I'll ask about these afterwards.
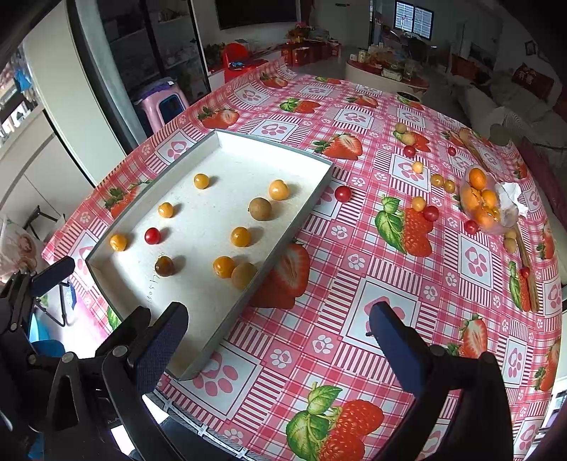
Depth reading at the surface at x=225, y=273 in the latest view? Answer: 20.6 centimeters.
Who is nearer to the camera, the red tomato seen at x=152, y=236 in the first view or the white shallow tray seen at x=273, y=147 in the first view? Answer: The red tomato.
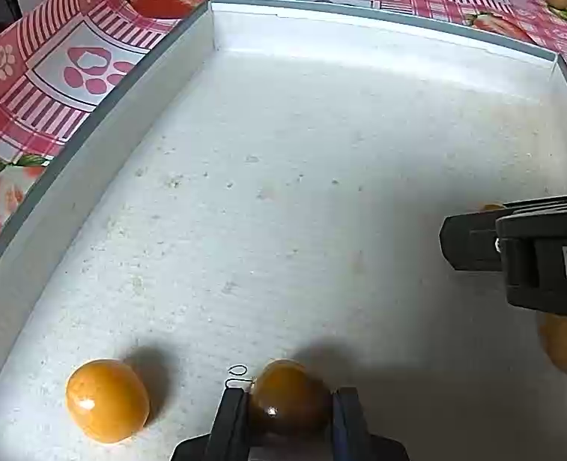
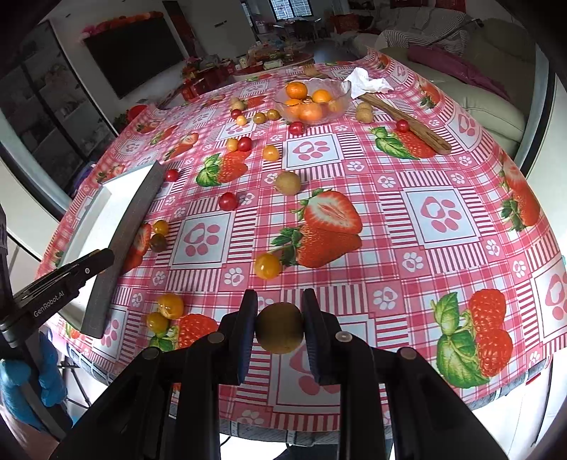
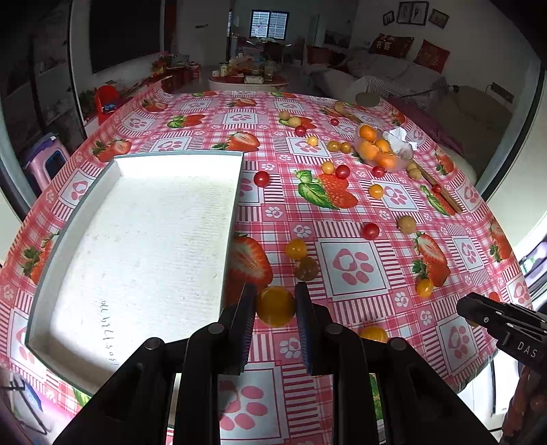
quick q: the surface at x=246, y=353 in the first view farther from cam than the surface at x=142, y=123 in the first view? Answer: No.
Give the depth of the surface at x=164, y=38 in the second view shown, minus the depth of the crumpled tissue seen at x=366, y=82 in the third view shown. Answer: -7.9 centimeters.
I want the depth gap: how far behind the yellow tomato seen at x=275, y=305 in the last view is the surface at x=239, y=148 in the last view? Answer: 21.9 centimeters.
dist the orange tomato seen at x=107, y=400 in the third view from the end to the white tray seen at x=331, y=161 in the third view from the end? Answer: 13.2 centimeters.
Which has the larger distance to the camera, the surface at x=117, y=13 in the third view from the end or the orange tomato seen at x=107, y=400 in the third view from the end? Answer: The surface at x=117, y=13 in the third view from the end.
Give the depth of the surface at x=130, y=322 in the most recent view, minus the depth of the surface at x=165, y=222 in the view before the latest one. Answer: -10.4 centimeters.
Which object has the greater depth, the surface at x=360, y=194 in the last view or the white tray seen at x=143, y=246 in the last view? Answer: The surface at x=360, y=194 in the last view.
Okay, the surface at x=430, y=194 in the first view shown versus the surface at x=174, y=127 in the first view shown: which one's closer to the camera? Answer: The surface at x=430, y=194 in the first view shown.
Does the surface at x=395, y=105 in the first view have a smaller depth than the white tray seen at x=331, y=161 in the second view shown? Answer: No.
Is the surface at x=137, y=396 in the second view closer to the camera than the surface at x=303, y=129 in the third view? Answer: Yes.
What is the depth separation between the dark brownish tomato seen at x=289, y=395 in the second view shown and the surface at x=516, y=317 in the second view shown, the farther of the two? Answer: 3.5 centimeters.
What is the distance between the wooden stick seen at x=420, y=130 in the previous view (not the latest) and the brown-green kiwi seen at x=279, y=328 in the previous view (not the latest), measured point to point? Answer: 29.8 centimeters.
